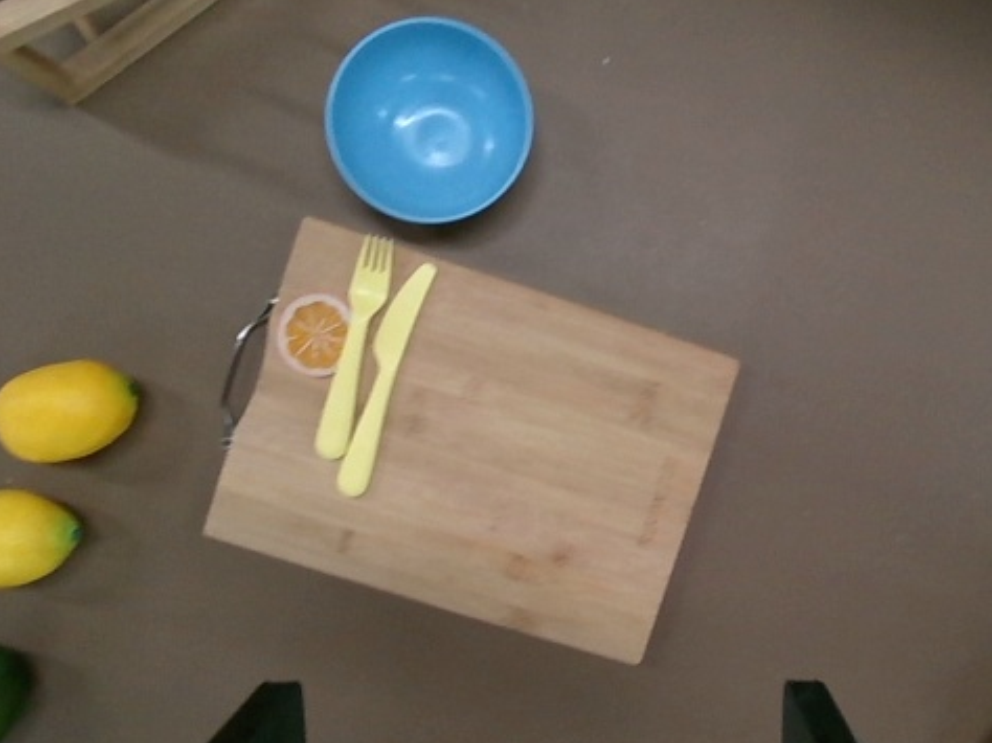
> Is the orange at pixel column 312, row 325 small enough across to fit a 2 cm opening? (yes/no)
no
